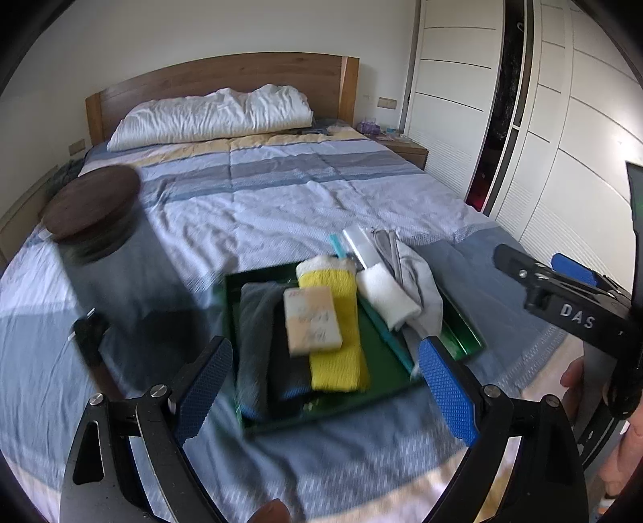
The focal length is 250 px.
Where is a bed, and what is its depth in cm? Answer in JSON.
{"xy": [281, 200], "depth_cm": 57.1}
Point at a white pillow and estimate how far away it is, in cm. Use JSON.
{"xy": [209, 117], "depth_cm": 90.3}
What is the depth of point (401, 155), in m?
1.530
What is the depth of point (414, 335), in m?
0.308
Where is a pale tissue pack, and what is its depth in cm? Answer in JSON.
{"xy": [311, 322], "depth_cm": 26.1}
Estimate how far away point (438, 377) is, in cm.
8.7
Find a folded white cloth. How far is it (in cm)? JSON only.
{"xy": [385, 293], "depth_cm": 34.0}
